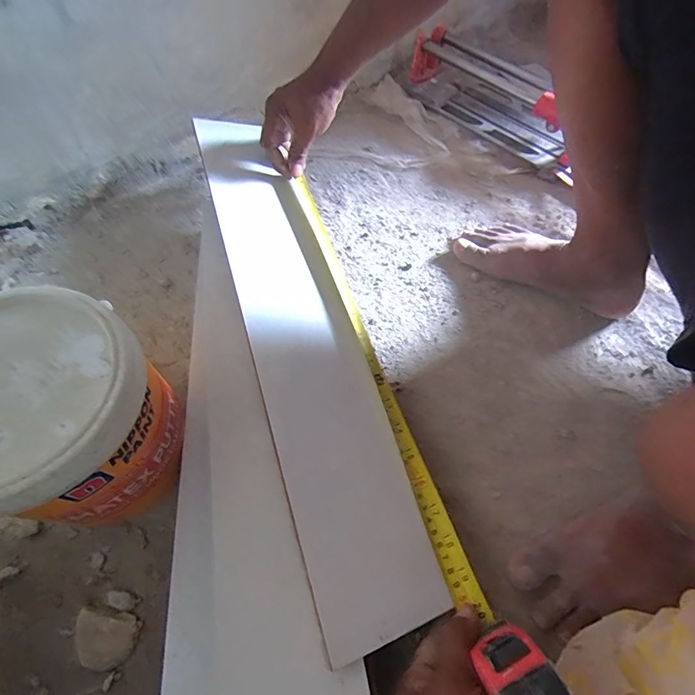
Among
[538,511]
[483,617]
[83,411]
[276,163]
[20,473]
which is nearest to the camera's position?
[20,473]

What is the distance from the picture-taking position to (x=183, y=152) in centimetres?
58.0

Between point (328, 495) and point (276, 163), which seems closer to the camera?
point (328, 495)

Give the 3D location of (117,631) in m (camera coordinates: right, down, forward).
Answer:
(-0.188, 0.233, 0.318)

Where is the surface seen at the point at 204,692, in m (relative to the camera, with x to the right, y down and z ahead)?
(-0.099, 0.237, 0.267)

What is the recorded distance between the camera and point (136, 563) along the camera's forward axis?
0.343 metres

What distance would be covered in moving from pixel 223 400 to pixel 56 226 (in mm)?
398

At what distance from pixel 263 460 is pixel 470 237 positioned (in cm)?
41.2

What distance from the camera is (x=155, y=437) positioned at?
0.309 metres

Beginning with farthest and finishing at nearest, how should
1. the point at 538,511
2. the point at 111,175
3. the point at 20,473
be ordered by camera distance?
the point at 111,175 → the point at 538,511 → the point at 20,473

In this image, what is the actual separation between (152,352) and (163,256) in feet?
0.480

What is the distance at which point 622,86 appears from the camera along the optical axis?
0.273 m

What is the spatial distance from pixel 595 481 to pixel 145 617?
440mm

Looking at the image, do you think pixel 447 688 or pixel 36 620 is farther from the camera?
pixel 36 620

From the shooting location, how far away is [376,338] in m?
0.473

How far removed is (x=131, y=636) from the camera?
0.316 metres

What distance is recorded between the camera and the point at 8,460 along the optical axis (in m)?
0.227

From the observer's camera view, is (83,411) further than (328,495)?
No

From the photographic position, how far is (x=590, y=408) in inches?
17.44

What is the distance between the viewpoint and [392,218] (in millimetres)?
575

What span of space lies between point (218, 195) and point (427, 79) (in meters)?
0.522

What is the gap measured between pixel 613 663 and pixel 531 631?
0.059m

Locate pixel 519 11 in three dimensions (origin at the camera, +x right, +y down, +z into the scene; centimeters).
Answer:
(38.7, -75.5, 87.3)
